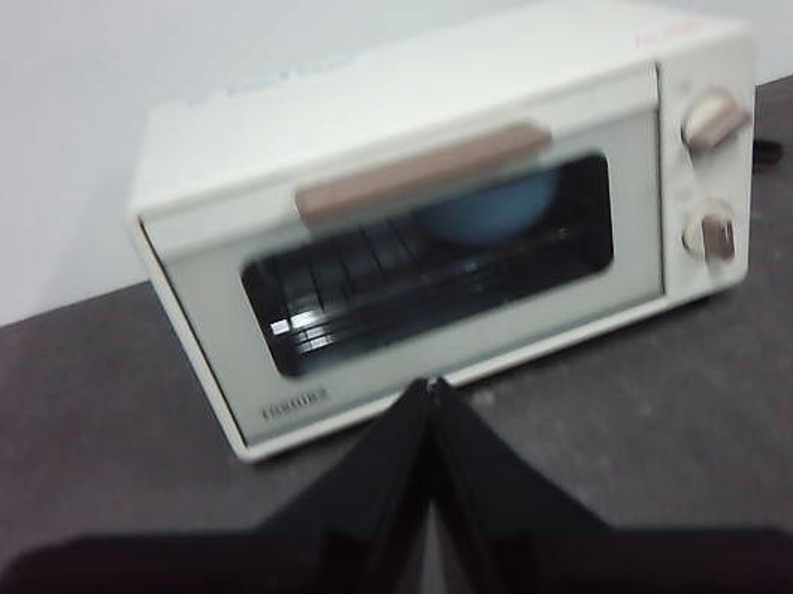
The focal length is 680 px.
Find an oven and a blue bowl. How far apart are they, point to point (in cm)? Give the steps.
Oven: at (448, 203), depth ~ 38.9 cm
Blue bowl: at (492, 211), depth ~ 40.4 cm
Difference across the image ~ 2.6 cm
Depth difference = 40.4 - 38.9 = 1.5 cm
Total distance = sqrt(difference across the image**2 + depth difference**2) = sqrt(2.6**2 + 1.5**2) = 3.0 cm
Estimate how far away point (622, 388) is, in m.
0.451
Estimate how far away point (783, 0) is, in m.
0.829
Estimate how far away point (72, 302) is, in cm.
72.9
